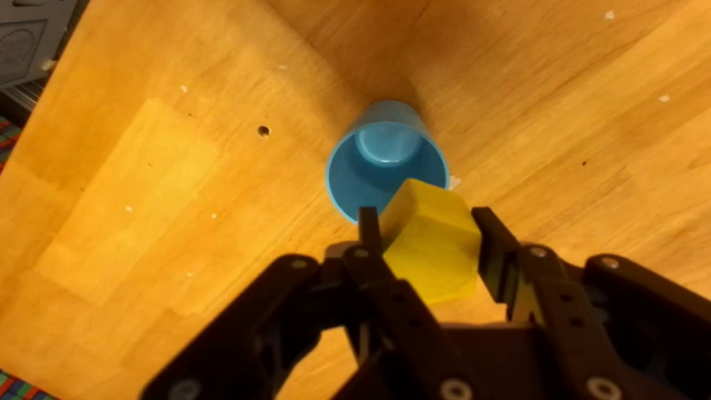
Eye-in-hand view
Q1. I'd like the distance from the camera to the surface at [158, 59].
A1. 0.323 m

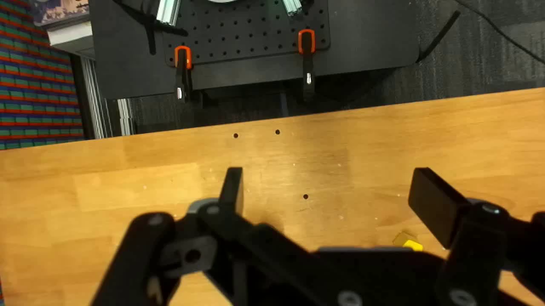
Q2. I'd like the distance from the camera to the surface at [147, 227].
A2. 0.101 m

